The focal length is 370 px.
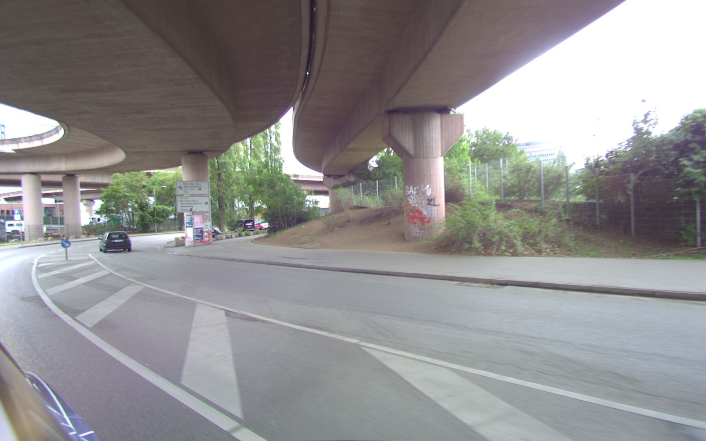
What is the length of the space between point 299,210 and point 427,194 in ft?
55.8

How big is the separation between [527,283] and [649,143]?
841cm

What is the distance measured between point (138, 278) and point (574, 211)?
650 inches

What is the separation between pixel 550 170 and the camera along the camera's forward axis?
57.9 ft

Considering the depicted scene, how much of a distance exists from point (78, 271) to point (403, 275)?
478 inches

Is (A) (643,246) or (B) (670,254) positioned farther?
(A) (643,246)

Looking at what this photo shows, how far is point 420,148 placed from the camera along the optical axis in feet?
56.6

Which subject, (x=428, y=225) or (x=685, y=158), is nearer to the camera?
(x=685, y=158)

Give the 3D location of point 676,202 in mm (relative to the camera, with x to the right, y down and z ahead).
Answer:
(10377, -506, 11562)

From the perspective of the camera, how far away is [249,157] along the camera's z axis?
217 ft

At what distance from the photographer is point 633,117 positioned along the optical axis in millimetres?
12592

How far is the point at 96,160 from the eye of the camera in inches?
1585

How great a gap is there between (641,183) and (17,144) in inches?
2196

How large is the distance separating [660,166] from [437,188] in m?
8.05

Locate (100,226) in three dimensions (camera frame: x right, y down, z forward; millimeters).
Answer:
(-42564, 1205, 63351)

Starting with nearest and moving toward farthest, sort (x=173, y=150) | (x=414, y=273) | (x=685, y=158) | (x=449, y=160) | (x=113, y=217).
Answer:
(x=414, y=273) → (x=685, y=158) → (x=449, y=160) → (x=173, y=150) → (x=113, y=217)

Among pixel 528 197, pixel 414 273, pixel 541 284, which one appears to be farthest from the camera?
pixel 528 197

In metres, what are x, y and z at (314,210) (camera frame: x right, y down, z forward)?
(-2.82, -0.74, 31.92)

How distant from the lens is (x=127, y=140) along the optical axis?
22.1m

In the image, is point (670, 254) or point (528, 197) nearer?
point (670, 254)

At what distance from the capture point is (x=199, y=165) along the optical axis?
2867 cm

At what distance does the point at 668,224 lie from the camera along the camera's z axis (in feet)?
38.6

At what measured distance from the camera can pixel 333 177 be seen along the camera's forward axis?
60036mm
